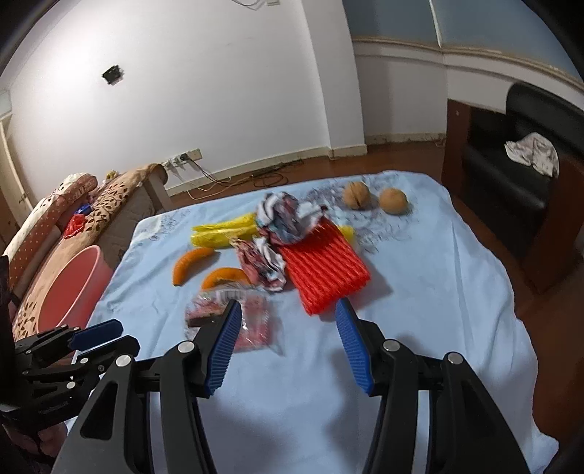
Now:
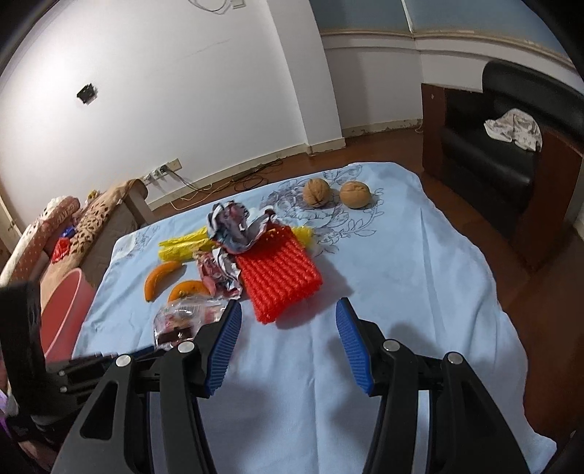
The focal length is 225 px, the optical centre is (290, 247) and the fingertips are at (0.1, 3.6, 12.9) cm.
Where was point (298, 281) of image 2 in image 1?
[349, 276]
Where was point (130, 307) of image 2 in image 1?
[154, 289]
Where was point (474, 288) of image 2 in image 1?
[496, 298]
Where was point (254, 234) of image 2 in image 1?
[304, 227]
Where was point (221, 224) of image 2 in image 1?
[276, 212]
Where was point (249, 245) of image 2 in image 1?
[300, 237]
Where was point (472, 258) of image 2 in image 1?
[496, 271]
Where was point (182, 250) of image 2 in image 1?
[218, 236]
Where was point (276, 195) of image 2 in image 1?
[315, 193]
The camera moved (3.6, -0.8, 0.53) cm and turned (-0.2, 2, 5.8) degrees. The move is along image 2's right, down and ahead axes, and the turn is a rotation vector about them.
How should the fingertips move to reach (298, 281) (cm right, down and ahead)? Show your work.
Same point in image 1: (349, 276)
Lens distortion: small
Corrected for the turn = (349, 276) rotated by (0.2, -2, -5.8) degrees = (343, 269)
Parallax in x = 343 - 298 = 45 px
Pixels from centre = 343 - 290 = 53 px
Depth = (focal length · move right - pixels from centre · move ahead) / parallax = (225 · 3.6 - 53 · 0.53) / 45 = (810 - 28.09) / 45 = 781.91 / 45 = 17.4 cm
Right of the camera = (x - centre x) · depth / focal length = (298 - 290) · 17.4 / 225 = 0.6 cm
Down from the camera = (y - centre y) · depth / focal length = (281 - 247) · 17.4 / 225 = 2.6 cm
From the fingertips = (right, down, depth) - fingertips = (0.6, 2.6, 17.4) - (0.1, 3.6, 12.9) = (0.5, -1.0, 4.5) cm
Would closing now pinch that exact spot? no
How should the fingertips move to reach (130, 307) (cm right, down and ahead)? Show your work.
Same point in image 1: (154, 289)
Lens distortion: too large to triangulate
Depth by eye ≈ 24.0 cm
Right of the camera ≈ -21.6 cm
Down from the camera ≈ 8.1 cm
From the fingertips = (right, down, depth) - fingertips = (-21.6, 8.1, 24.0) - (0.1, 3.6, 12.9) = (-21.7, 4.5, 11.1) cm
Would closing now pinch that exact spot? no
